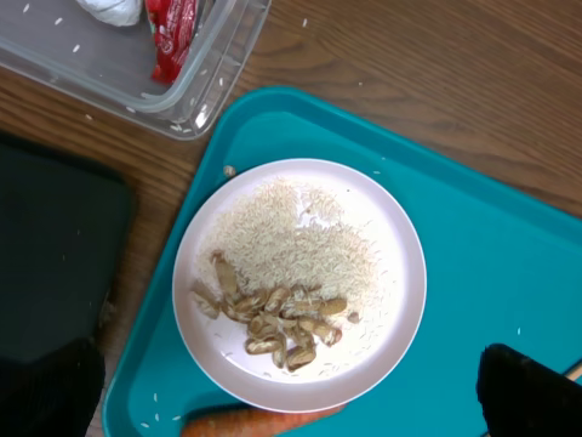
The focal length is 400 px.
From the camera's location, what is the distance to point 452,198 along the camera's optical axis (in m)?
0.318

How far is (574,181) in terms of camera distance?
332 mm

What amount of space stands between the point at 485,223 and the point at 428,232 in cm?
5.0

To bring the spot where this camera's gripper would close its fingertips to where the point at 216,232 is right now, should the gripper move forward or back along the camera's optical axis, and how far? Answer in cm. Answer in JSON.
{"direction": "forward", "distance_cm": 19.5}

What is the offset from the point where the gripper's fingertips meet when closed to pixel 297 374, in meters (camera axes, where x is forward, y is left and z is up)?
(0.206, -0.006, -0.085)

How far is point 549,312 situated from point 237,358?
0.867 feet

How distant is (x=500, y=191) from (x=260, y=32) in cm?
22.4

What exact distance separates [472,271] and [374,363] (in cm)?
11.1

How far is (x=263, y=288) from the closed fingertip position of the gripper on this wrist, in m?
0.193

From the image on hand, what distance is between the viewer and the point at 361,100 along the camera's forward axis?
309 millimetres

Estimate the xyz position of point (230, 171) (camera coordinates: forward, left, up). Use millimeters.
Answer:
(295, 45, 35)

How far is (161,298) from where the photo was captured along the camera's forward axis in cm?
29.1

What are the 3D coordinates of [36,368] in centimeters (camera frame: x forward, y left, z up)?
(7.4, 4.8, -2.8)

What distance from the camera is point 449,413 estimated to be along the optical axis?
324mm

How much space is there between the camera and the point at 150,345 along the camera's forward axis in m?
0.294

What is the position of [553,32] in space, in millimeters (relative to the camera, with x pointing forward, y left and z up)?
(325, -219, 156)

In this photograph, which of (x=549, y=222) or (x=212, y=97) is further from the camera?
(x=549, y=222)

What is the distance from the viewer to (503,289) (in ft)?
1.067

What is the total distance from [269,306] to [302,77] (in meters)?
0.174

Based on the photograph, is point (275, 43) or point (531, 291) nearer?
point (275, 43)

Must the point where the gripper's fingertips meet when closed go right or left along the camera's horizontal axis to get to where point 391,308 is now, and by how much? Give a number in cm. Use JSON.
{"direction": "right", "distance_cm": 7.8}

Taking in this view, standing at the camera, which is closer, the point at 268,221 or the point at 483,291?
the point at 268,221

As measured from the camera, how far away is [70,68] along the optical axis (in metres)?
0.279

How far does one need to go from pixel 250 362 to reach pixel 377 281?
0.115 m

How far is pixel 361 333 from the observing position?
30.6 cm
